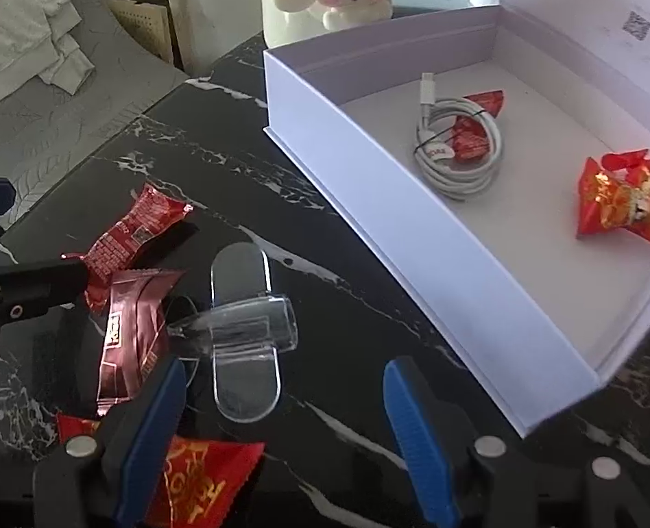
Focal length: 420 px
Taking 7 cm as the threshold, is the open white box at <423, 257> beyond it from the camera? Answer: Yes.
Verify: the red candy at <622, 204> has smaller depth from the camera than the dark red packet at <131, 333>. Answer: No.
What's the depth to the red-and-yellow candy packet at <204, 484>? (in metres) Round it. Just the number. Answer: 0.12
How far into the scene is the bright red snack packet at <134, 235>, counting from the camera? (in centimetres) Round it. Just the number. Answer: 19
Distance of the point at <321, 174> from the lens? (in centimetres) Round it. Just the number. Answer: 21
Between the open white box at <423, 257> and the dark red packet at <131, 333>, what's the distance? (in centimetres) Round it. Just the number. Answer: 12
